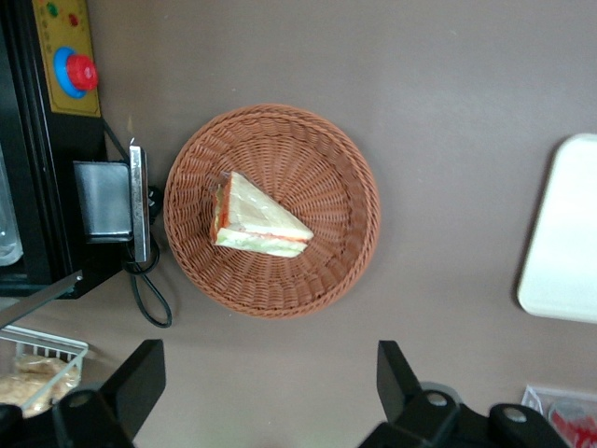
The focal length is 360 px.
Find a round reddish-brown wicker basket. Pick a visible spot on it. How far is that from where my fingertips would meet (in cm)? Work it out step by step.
Where the fingertips would meet: pixel (274, 344), depth ~ 16.3 cm
Round reddish-brown wicker basket: pixel (326, 168), depth ~ 50.5 cm
Forward = object depth - fingertip depth = 50.5 - 16.3 = 34.2 cm
Right of the fingertips ~ 4.8 cm
Down from the fingertips ~ -13.7 cm
Straight-line distance = sqrt(forward**2 + right**2 + down**2) = sqrt(34.2**2 + 4.8**2 + (-13.7)**2) = 37.2 cm
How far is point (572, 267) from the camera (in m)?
0.53
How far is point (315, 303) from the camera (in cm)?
51.0
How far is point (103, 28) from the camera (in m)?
0.49
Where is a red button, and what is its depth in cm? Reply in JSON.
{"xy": [82, 71], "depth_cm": 44.7}
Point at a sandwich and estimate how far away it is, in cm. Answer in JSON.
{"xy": [256, 225], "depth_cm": 43.4}
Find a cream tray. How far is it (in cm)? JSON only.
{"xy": [569, 234], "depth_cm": 52.0}
